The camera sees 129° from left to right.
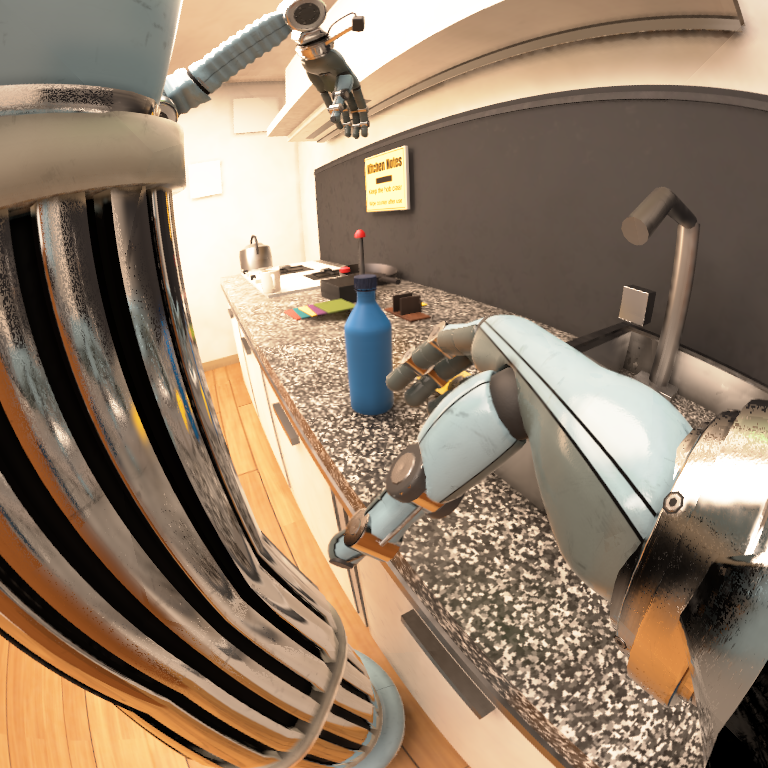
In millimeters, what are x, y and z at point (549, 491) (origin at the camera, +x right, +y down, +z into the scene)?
(37, 24, 68)

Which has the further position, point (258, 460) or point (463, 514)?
point (258, 460)

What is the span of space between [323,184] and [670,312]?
2.139 m

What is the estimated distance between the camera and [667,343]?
1.663 ft

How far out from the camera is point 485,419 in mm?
102

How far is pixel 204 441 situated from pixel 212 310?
2965 millimetres

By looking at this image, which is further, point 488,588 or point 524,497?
point 524,497

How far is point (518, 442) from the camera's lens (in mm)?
103

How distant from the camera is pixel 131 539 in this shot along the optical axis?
11.5 cm

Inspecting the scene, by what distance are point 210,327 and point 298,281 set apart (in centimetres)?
166.9

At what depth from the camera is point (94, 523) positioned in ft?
0.318

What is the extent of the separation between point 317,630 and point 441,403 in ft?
0.977

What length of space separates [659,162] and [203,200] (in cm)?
295.8

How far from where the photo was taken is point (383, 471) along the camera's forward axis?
418 millimetres

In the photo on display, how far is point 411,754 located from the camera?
1.825 feet

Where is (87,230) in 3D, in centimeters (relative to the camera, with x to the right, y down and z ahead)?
(-11.1, -5.8, 8.5)

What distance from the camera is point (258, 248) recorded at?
1993 mm

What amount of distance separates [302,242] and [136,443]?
311.5cm

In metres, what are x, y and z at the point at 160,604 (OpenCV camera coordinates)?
(-0.117, 0.116, 0.126)

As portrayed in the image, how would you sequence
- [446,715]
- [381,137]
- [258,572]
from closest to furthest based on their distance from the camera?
[258,572], [446,715], [381,137]

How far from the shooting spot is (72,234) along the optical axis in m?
0.079

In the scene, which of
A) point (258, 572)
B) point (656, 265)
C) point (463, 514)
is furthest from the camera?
point (656, 265)

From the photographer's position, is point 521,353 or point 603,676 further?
point 603,676
